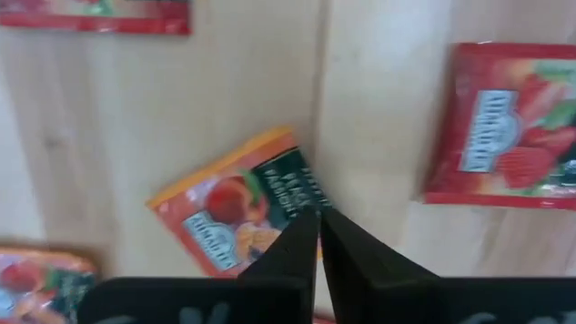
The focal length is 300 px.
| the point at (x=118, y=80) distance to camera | 5 inches |
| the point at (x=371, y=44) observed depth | 4 inches |
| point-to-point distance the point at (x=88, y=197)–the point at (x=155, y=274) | 2 inches |
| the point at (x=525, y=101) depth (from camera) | 4 inches |
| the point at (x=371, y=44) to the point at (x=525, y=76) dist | 2 inches |
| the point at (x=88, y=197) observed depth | 5 inches |
